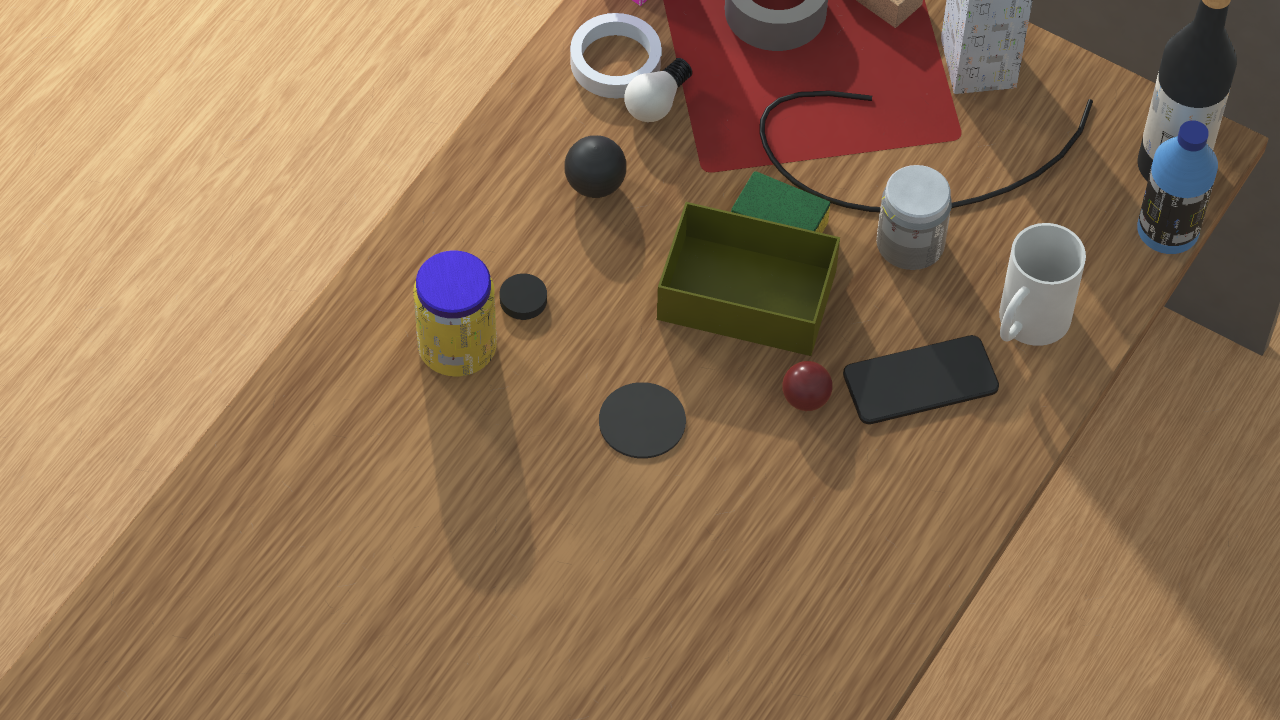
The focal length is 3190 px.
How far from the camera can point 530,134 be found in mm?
3470

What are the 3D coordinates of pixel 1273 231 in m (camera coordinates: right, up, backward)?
(0.811, 0.164, -4.087)

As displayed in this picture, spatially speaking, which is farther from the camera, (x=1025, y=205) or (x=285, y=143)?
(x=285, y=143)

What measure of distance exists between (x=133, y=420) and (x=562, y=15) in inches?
39.19

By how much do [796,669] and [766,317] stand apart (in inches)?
15.03

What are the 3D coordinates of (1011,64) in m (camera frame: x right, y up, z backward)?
(0.404, 0.321, -3.475)

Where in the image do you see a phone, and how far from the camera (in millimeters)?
[920,379], 3297 millimeters

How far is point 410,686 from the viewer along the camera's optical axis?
3.108 meters

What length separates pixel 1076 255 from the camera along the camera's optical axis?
10.768 feet

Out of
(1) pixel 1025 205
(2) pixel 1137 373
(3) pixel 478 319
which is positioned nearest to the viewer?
(3) pixel 478 319

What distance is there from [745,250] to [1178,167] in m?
0.461

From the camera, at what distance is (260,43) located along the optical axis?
4563 mm

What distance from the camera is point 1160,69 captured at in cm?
332.3

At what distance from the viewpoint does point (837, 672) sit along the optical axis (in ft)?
10.246

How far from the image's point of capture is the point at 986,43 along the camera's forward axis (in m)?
3.437

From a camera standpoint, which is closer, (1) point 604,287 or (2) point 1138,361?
(1) point 604,287

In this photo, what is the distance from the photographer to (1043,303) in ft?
10.712

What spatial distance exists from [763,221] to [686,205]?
8.3cm
